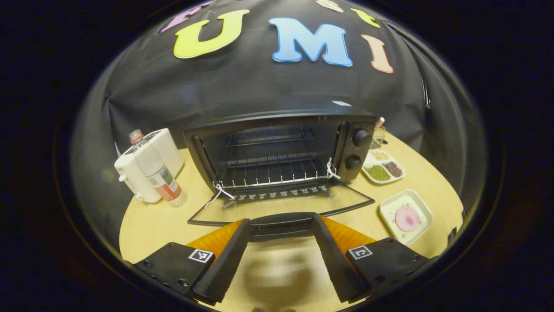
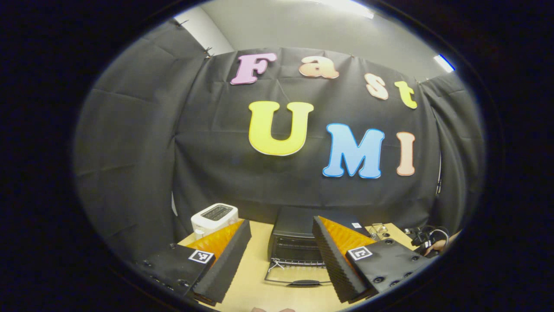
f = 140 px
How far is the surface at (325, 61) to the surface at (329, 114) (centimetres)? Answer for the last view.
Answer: 46.0
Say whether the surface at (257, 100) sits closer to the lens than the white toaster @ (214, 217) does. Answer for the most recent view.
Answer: No.
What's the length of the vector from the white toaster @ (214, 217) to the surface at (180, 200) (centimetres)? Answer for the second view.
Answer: 50.4
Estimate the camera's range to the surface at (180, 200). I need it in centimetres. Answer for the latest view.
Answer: 75.3
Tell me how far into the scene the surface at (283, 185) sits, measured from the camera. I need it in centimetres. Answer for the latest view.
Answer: 70.9
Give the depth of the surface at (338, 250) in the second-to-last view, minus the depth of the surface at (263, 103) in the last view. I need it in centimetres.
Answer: -66.0
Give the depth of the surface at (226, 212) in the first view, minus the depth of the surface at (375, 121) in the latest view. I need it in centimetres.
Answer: -35.6
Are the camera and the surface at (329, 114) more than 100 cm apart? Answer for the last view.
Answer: No.
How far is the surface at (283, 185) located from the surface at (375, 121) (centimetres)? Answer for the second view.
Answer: 67.6
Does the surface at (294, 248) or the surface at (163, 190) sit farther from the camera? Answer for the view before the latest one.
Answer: surface at (163, 190)
